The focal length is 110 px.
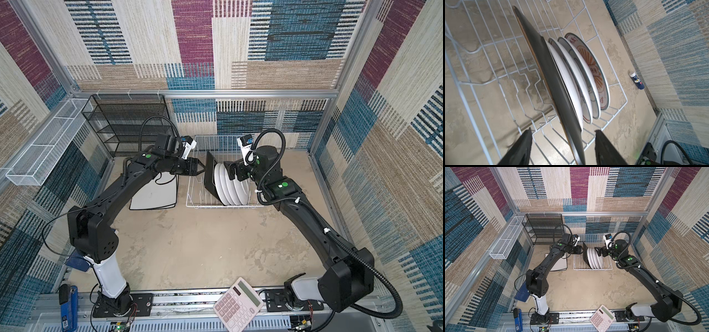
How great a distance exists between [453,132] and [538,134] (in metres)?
0.176

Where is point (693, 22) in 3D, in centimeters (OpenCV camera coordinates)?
(43.6, -21.5, 46.9)

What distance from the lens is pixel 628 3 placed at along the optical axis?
57.3cm

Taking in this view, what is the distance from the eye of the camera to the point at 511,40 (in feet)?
0.949

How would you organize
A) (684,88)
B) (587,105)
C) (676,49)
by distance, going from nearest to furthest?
(587,105) < (676,49) < (684,88)

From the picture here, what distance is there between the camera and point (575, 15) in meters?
0.451

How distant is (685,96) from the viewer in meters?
0.599

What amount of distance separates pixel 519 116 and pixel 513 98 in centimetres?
4.5

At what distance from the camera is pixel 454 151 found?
205mm

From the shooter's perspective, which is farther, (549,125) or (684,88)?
(684,88)

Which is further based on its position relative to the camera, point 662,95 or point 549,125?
point 662,95

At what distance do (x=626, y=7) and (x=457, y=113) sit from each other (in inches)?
29.58

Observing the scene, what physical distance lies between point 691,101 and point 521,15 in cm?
76.1

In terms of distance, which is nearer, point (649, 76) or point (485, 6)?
point (485, 6)

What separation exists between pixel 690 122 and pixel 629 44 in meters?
0.453

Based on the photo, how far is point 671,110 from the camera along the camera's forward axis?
2.208 ft

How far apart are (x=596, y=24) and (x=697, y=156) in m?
0.811

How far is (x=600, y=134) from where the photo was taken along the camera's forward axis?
9.4cm

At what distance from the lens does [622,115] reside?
0.515 meters

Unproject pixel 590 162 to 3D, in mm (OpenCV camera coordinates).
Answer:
(36, 232, 385)

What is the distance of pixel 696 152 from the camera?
2.266 feet

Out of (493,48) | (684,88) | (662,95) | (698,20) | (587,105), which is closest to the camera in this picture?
(587,105)

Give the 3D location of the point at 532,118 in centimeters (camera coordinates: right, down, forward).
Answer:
(-12.0, 8.9, 29.8)
